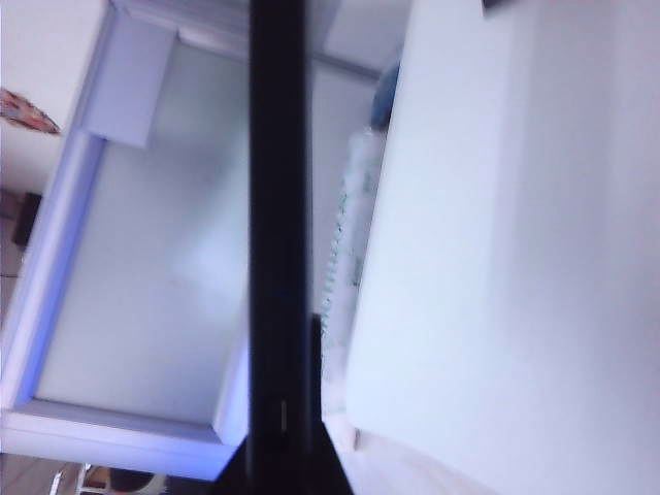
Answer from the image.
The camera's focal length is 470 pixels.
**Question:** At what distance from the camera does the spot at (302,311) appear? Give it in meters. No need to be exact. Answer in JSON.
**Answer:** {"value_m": 0.08}

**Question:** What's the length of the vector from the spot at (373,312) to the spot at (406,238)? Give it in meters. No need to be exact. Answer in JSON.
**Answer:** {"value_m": 0.08}

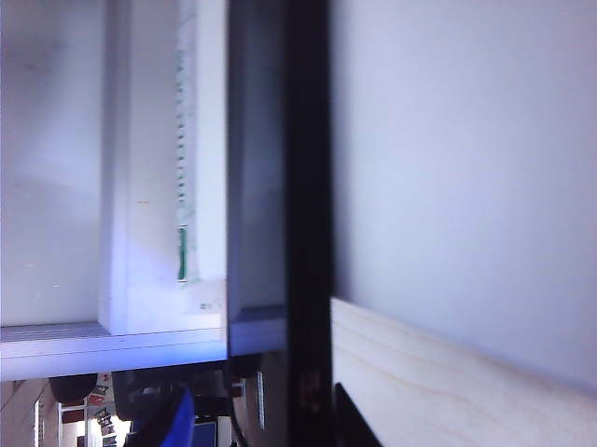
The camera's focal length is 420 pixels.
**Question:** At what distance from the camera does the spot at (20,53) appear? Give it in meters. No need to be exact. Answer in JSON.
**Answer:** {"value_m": 0.54}

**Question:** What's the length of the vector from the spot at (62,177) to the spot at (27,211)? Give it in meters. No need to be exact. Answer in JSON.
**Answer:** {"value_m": 0.06}

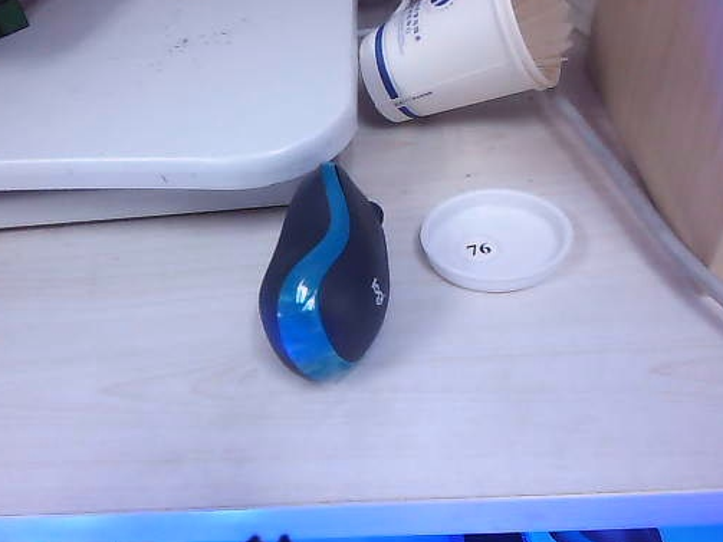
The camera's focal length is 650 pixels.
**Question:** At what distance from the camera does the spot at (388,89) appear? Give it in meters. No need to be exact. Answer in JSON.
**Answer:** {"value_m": 0.36}

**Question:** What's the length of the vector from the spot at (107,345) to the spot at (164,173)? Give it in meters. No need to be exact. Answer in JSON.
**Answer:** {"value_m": 0.08}

